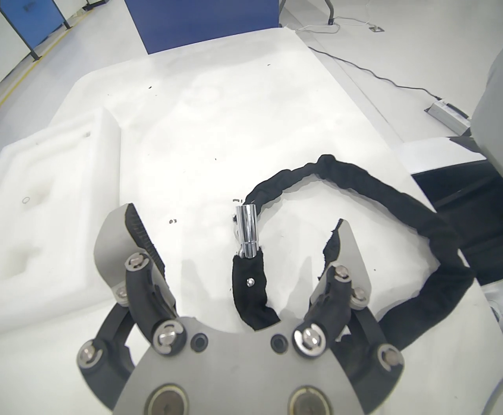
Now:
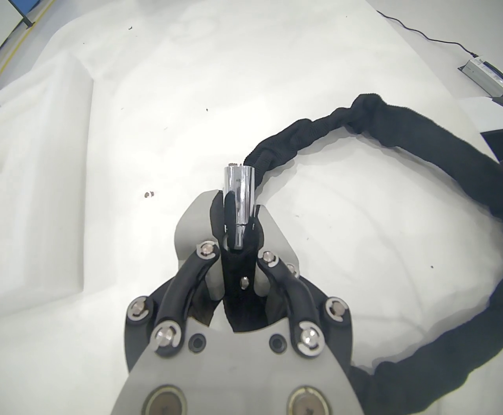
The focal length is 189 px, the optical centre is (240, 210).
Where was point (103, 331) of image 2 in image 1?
hidden
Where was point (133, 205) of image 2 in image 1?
[160, 229]
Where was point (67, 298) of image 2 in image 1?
[105, 301]
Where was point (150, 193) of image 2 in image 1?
[173, 220]
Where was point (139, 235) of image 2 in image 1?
[166, 251]
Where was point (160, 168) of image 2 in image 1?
[181, 202]
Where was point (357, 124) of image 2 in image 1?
[321, 173]
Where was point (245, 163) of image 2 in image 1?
[247, 200]
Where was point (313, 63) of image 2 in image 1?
[292, 127]
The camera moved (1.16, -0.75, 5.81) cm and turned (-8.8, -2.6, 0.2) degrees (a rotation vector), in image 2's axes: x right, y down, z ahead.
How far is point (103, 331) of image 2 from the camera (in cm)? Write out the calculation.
Same point in image 1: hidden, so can't triangulate
Estimated depth ≈ 12.6 cm
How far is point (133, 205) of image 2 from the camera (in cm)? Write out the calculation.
Same point in image 1: (160, 229)
Lens distortion: small
Without the rotation = (160, 229) rotated by (8.8, 2.6, -0.2) degrees = (170, 200)
Parallax in x = 170 - 133 = 37 px
Pixels from centre = 170 - 240 = -70 px
Depth = (focal length * move right - pixels from centre * move ahead) / parallax = (189 * 1.16 - (-70) * 5.81) / 37 = (219.24 - (-406.7)) / 37 = 625.94 / 37 = 16.9 cm
